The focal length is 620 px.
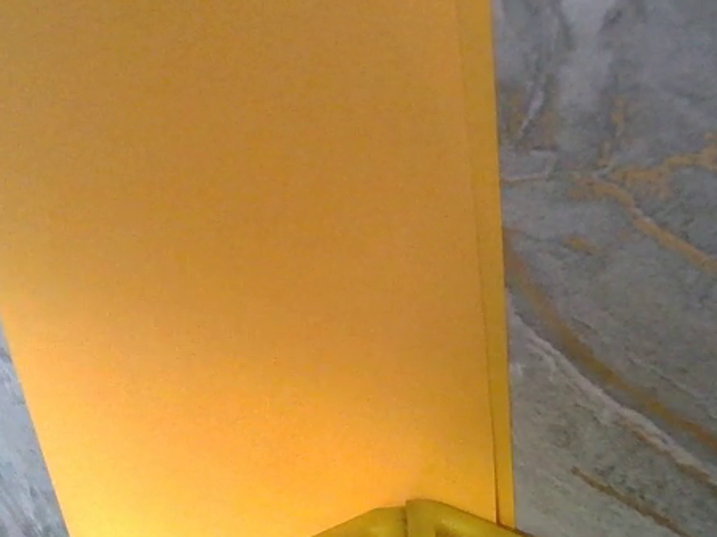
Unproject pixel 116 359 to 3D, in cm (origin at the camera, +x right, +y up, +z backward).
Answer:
(-5.5, -2.1, -14.5)

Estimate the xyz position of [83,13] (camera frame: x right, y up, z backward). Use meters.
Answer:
(-0.049, 0.046, -0.117)

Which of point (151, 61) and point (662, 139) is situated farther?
point (151, 61)

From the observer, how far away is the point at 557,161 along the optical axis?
6.4 cm

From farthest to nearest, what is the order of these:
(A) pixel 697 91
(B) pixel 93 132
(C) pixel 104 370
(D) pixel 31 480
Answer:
1. (D) pixel 31 480
2. (C) pixel 104 370
3. (B) pixel 93 132
4. (A) pixel 697 91

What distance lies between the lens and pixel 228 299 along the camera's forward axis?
0.347ft

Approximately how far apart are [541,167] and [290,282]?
0.04 m

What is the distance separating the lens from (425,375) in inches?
3.17

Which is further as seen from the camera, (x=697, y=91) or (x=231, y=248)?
(x=231, y=248)

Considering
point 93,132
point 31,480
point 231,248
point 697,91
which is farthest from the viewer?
point 31,480

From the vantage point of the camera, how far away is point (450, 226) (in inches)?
2.88

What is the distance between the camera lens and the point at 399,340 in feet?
0.27

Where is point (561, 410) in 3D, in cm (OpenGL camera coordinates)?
(2.4, -1.6, -7.0)

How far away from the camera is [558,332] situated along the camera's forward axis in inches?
2.67

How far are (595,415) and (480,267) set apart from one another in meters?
0.02

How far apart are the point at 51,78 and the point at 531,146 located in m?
0.11

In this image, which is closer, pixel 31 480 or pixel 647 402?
pixel 647 402

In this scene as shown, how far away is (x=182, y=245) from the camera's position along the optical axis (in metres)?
0.11

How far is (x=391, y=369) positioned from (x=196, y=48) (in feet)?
0.18

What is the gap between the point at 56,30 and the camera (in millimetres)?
127

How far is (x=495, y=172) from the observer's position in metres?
0.07

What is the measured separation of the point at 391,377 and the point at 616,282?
34 millimetres

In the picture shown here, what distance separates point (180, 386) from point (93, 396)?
4.8 cm
